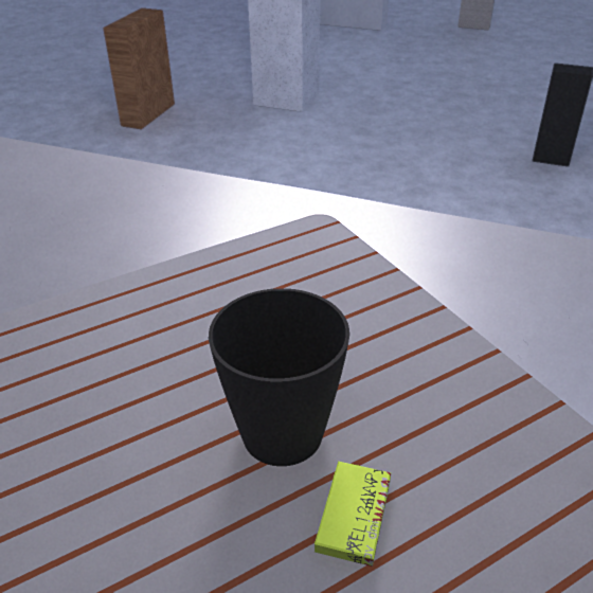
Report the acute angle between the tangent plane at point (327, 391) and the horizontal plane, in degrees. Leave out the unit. 81
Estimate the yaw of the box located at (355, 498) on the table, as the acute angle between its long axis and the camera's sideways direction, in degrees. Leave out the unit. 74
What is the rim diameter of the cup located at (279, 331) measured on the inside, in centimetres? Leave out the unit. 7
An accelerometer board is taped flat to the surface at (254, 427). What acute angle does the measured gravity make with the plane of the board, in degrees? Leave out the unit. 10
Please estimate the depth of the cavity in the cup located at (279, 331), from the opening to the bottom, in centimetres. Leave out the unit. 8
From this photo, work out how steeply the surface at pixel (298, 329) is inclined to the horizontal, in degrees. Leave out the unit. 81
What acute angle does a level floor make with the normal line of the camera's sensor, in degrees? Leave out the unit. 38
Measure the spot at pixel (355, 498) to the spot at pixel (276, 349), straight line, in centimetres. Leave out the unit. 9
